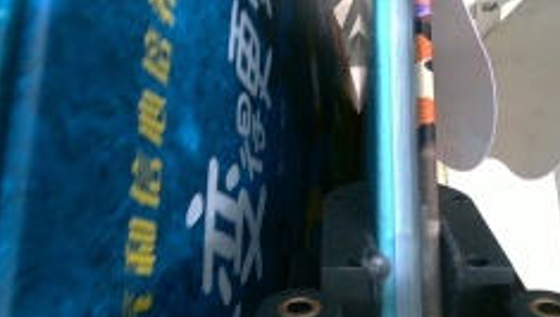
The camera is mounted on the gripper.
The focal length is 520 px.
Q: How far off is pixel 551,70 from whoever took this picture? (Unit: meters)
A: approx. 0.240 meters
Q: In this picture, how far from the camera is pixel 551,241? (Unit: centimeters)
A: approx. 34.6 centimeters
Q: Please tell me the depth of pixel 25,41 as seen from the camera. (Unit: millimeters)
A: approx. 70 millimeters
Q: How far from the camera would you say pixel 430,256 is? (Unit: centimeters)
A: approx. 8.0 centimeters
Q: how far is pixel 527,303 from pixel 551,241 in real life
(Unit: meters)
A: approx. 0.324 meters
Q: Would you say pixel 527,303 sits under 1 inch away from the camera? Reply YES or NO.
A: NO
